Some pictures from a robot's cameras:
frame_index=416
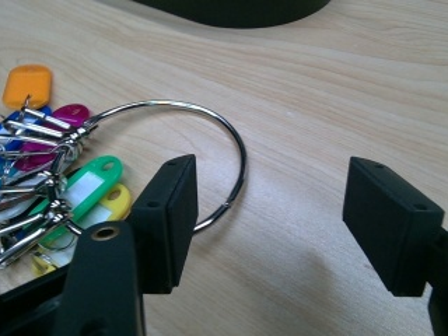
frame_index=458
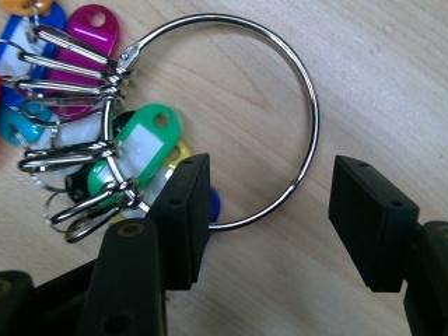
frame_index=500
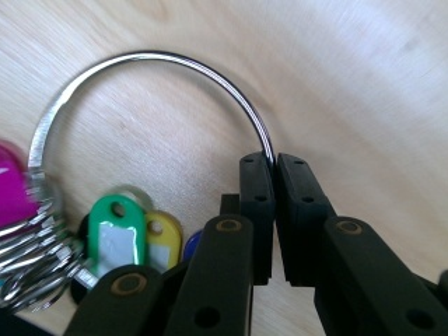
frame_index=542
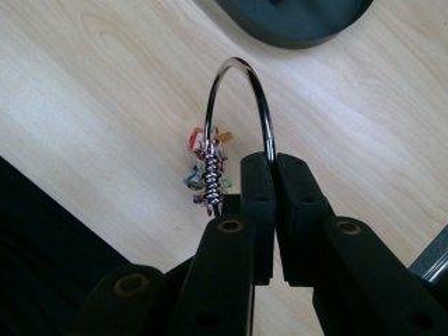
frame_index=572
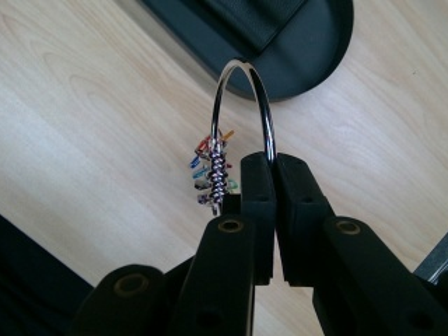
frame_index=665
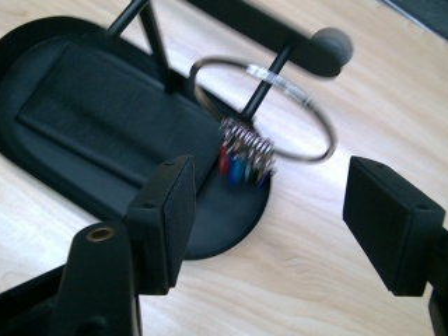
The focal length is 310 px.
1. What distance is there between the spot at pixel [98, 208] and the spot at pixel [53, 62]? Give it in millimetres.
The distance is about 160 millimetres.
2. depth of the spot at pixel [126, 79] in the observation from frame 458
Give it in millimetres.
Roughly 121 millimetres from the viewpoint.
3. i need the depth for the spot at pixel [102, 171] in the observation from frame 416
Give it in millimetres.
141 millimetres, roughly.
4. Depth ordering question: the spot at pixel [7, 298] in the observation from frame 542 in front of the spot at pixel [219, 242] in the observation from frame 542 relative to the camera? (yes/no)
No
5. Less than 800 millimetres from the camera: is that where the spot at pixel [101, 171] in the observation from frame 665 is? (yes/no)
Yes
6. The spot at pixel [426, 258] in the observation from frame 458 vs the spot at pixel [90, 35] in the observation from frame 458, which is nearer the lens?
The spot at pixel [426, 258] in the observation from frame 458 is nearer the lens.
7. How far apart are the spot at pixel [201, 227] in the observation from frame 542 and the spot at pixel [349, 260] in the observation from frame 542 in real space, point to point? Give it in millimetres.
Approximately 243 millimetres.
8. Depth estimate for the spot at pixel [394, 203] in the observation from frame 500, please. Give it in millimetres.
I'd estimate 118 millimetres.
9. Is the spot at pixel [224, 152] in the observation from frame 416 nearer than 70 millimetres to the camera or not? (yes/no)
No
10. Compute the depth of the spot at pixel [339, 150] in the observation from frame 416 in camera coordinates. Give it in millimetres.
The camera is 147 millimetres from the spot at pixel [339, 150] in the observation from frame 416.
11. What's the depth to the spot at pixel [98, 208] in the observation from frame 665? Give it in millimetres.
Roughly 304 millimetres from the viewpoint.
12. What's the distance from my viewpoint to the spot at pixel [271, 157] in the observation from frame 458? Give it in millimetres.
Depth: 131 millimetres.
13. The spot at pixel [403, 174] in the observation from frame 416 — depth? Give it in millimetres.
Approximately 136 millimetres.
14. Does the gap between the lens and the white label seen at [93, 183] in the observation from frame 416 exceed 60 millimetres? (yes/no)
Yes
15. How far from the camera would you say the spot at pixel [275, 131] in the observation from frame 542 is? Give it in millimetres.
It's roughly 291 millimetres from the lens.
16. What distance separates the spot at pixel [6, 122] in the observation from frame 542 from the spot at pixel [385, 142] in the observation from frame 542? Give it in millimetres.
That's roughly 354 millimetres.
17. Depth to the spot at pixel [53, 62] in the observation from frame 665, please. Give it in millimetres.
Maybe 324 millimetres.
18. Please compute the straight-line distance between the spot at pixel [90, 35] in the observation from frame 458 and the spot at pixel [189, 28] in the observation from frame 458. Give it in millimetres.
Around 39 millimetres, point to point.
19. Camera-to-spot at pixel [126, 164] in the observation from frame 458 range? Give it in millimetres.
Its depth is about 124 millimetres.
